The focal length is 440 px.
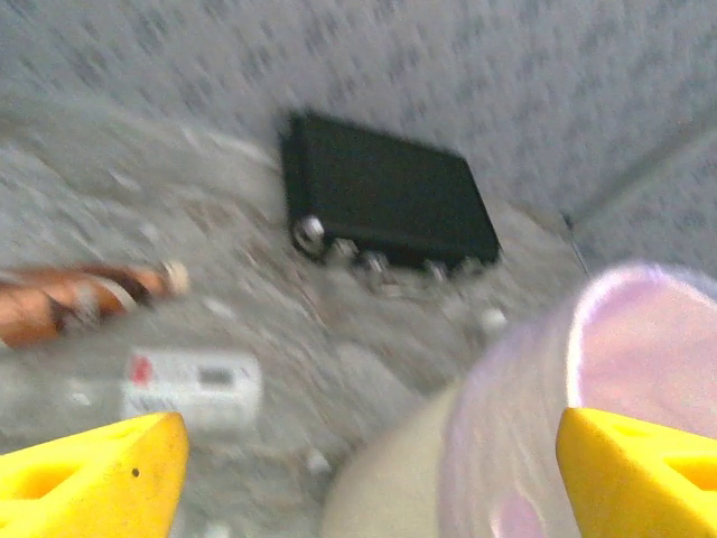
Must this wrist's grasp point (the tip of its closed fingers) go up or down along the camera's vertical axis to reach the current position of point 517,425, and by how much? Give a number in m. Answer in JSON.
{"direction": "down", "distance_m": 0.034}

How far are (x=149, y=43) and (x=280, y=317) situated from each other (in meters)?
0.339

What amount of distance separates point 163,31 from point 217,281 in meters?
0.283

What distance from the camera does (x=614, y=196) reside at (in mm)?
875

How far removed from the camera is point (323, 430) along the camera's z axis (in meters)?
0.432

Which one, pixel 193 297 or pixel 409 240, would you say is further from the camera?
pixel 409 240

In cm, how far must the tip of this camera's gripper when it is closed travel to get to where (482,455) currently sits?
13.6

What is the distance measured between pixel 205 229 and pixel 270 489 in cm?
27.9

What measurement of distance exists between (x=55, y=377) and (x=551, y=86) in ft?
2.291

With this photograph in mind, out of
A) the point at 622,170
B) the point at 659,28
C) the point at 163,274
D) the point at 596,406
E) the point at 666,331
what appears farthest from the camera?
the point at 622,170

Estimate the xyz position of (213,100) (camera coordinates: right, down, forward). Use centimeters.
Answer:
(-19.3, -21.7, 56.0)

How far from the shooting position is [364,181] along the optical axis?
0.563 meters

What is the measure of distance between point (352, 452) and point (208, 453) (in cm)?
13.7

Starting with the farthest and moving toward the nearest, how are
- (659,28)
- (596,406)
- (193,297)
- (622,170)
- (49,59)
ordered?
(622,170) → (659,28) → (49,59) → (193,297) → (596,406)

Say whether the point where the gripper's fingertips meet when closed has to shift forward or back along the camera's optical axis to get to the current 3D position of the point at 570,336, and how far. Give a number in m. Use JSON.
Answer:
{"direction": "forward", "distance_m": 0.106}

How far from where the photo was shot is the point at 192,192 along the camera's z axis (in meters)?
0.511

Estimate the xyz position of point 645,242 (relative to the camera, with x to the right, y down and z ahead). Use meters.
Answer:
(0.534, -0.051, 0.824)

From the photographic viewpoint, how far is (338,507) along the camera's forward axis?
0.368 m

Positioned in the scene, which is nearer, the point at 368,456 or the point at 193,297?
the point at 368,456

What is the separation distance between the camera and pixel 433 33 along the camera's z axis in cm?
53.7

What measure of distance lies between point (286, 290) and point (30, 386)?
24.4 centimetres

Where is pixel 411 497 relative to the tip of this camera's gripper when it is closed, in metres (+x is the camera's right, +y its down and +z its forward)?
(0.028, 0.104, 0.173)

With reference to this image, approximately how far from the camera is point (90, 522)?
63mm

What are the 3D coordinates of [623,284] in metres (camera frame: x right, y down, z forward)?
(0.154, 0.009, 0.259)

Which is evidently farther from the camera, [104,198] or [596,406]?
[104,198]

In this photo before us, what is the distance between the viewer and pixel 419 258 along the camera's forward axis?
0.571 m

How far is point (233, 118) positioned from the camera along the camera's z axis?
0.588 m
